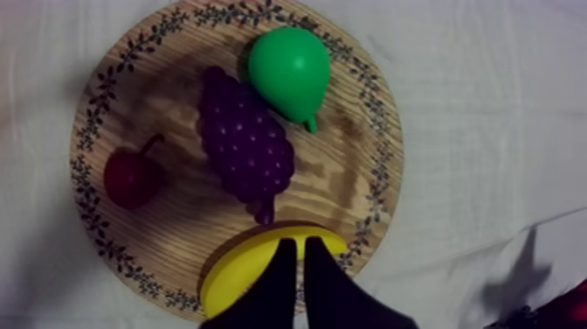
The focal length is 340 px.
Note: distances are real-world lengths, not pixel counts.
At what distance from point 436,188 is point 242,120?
235 mm

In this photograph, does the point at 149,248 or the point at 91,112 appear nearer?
the point at 91,112

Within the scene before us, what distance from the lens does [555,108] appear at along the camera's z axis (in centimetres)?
39.9

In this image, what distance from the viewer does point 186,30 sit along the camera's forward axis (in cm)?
28.1

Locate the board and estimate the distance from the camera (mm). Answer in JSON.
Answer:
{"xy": [354, 171], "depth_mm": 331}

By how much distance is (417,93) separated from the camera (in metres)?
0.344

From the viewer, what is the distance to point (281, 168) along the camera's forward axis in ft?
0.896

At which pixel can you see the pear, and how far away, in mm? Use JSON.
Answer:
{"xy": [288, 68], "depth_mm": 246}

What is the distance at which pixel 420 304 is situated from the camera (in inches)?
14.86

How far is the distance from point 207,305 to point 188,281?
37 millimetres

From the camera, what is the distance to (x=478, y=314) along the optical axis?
1.332 ft

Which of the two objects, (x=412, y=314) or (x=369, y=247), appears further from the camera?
(x=412, y=314)

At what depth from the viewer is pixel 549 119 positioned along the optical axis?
39.7 cm

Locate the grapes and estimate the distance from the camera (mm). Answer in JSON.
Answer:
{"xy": [244, 144], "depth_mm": 259}

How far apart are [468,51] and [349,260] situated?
0.927 ft

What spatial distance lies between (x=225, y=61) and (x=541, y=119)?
1.428ft

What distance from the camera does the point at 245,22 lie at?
29.0cm

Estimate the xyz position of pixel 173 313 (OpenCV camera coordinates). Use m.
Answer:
(-0.121, 0.148, 0.304)

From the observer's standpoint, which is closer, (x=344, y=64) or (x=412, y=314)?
(x=344, y=64)

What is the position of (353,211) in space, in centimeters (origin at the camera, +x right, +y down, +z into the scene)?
(6.0, 4.4, 33.4)
